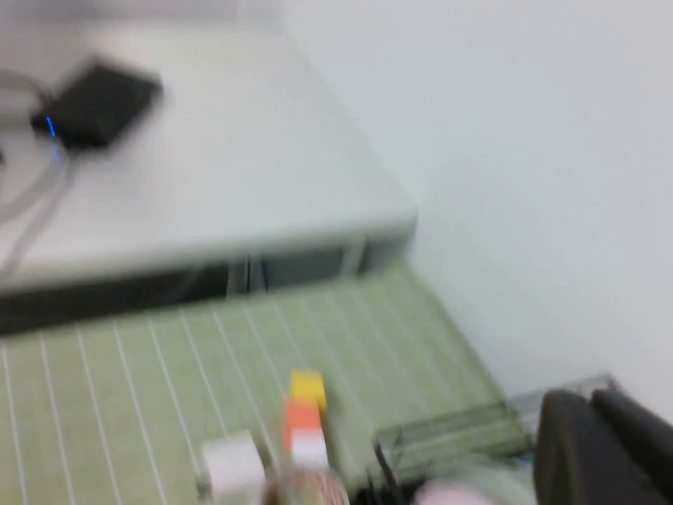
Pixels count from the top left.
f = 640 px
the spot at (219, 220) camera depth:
0.94 metres
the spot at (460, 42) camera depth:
0.84 metres
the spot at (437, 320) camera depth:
0.91 metres
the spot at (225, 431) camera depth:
0.71 metres
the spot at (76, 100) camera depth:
1.08 metres
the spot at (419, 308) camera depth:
0.92 metres
